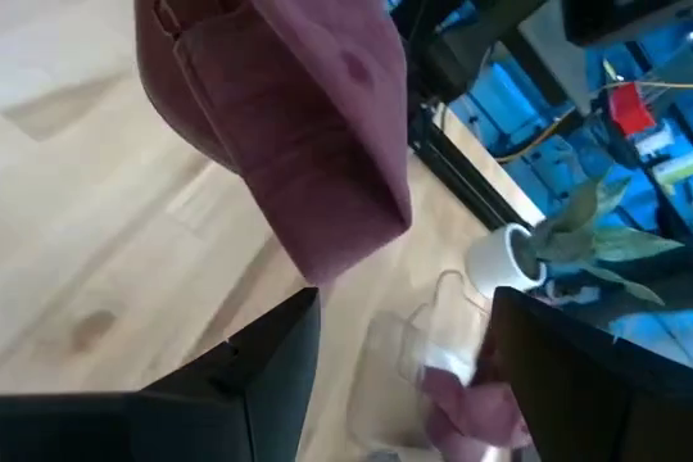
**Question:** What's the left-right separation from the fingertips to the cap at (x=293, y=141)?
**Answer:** 1.2 inches left

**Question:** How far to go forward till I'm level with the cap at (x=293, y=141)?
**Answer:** 0.3 inches

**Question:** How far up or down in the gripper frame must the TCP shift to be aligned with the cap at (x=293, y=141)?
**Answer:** 1.6 inches up

